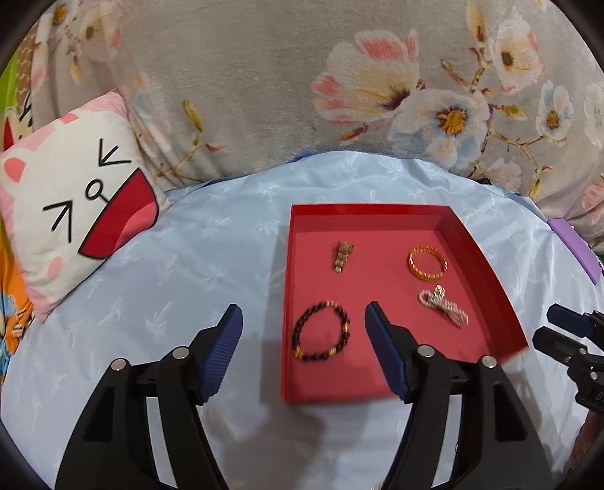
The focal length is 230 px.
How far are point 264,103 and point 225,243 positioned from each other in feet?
0.786

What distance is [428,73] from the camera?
0.851ft

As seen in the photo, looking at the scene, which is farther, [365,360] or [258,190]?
[258,190]

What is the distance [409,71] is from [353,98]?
110 mm

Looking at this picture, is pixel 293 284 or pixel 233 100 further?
pixel 233 100

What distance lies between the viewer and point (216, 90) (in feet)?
1.005

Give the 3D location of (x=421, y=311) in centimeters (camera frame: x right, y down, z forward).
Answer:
(13.4, 7.6, 23.1)

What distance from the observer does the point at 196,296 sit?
10.12 inches

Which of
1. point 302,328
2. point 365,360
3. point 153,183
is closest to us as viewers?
point 365,360

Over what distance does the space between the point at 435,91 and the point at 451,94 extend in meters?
0.033

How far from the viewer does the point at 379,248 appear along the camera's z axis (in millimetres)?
306

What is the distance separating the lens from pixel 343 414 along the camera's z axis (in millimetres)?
157

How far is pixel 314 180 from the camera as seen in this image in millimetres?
396

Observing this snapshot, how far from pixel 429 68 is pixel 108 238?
59.6 centimetres

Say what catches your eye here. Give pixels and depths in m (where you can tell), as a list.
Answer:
- pearl clip [444, 306]: 0.218 m
- gold chain bracelet [427, 263]
- cat-face pillow [72, 222]
- dark bead bracelet [321, 336]
- red tray [487, 279]: 0.212 m
- grey floral blanket [264, 94]: 0.321 m

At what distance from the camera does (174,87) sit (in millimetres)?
292

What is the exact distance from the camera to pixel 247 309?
245 mm

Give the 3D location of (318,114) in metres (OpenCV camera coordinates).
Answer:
(0.028, -0.221, 0.351)
